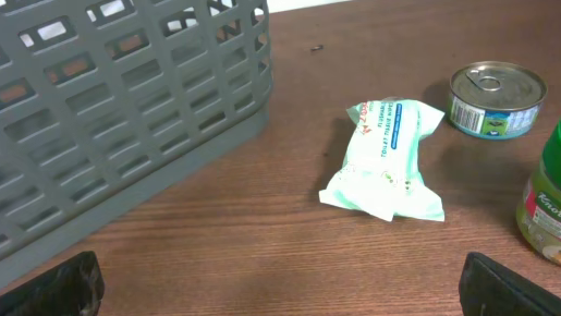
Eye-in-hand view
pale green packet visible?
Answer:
yes
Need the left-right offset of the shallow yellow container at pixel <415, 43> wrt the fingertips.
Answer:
I can't answer that: there isn't a shallow yellow container in the photo.
